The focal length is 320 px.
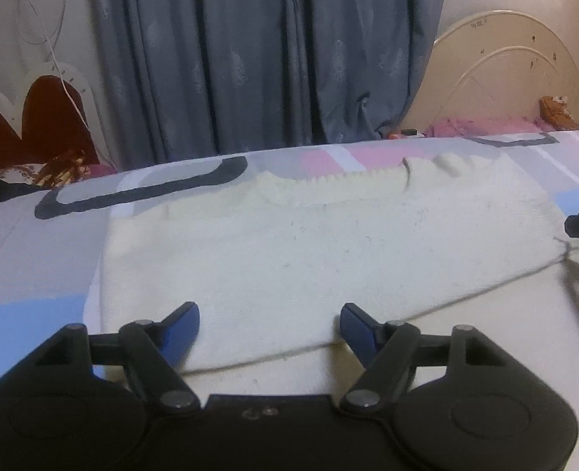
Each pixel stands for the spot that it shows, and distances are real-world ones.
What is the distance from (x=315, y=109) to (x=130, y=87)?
0.671 metres

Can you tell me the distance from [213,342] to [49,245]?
18.6cm

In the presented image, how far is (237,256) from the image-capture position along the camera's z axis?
0.659ft

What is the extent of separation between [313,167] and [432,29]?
1094 millimetres

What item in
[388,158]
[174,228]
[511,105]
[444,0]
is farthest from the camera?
[511,105]

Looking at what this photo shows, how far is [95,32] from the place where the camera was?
0.797 meters

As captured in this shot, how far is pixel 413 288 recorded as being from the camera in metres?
0.174

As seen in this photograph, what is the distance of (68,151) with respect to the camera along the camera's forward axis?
941mm

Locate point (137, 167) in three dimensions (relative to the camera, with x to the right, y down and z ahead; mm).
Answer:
(-561, -253, 1051)

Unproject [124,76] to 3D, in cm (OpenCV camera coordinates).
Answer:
(-55.4, -54.2, 86.6)

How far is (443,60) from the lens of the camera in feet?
3.549

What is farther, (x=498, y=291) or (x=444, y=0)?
(x=444, y=0)

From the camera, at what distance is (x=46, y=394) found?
0.158 ft

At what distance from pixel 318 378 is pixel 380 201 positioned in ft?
0.517

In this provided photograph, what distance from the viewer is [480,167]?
294mm

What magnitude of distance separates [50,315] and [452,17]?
1.561 meters

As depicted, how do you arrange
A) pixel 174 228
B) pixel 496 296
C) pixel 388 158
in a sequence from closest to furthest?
pixel 496 296 → pixel 174 228 → pixel 388 158

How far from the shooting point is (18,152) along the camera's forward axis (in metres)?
0.863

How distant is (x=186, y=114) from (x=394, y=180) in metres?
0.919

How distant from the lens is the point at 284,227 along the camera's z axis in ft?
0.732

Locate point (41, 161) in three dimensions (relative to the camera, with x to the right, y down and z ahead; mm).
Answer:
(-918, -279, 882)

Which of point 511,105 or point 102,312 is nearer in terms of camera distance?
point 102,312

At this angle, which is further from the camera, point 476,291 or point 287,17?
point 287,17
